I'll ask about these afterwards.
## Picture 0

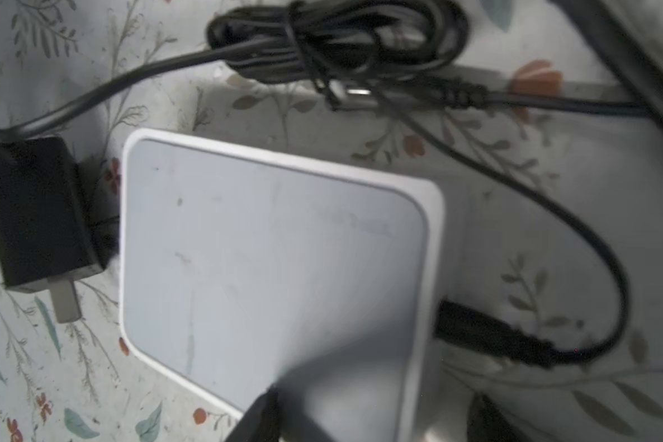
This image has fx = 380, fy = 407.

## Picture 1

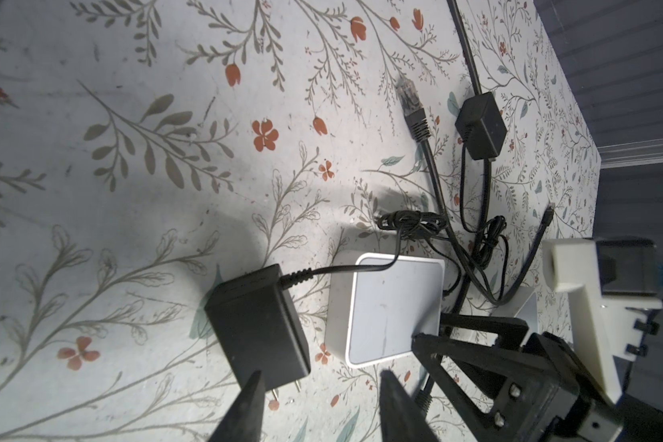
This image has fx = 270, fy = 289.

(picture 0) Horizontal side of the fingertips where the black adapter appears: left
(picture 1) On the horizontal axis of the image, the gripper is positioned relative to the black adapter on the left.
